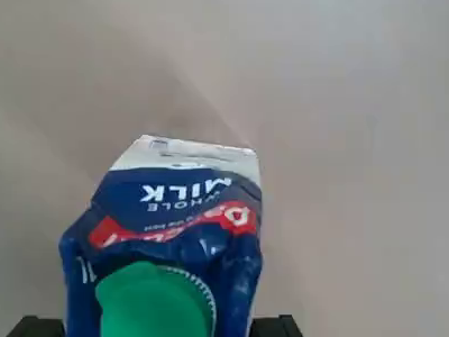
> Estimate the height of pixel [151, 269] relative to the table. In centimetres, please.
18.4 centimeters.
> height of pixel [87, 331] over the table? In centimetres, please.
18.6 centimeters.
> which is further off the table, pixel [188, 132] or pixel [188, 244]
Pixel [188, 244].
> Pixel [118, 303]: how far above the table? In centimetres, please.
18.9 centimeters.
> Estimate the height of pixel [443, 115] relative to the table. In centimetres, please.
0.0 centimeters.
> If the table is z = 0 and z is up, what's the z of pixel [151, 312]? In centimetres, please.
18.9 centimeters.
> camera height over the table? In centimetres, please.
28.9 centimeters.
